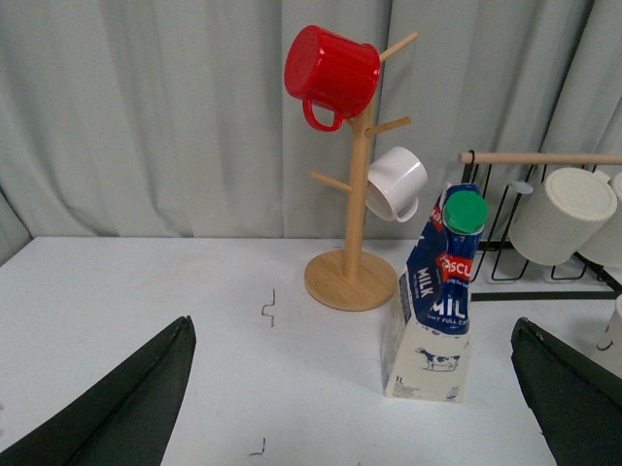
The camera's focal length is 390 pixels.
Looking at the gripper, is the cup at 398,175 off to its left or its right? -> right
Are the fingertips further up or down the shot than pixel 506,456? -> up
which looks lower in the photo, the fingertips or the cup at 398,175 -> the fingertips
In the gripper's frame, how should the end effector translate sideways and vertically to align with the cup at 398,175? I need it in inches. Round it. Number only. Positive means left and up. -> (-4, -4)
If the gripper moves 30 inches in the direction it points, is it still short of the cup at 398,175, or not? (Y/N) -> N
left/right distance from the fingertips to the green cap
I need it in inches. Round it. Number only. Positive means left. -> -4
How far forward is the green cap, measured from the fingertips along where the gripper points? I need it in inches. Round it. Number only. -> 7
